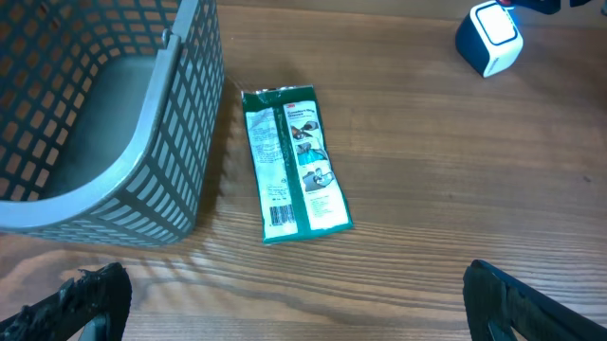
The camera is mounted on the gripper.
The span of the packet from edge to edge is 123 millimeters.
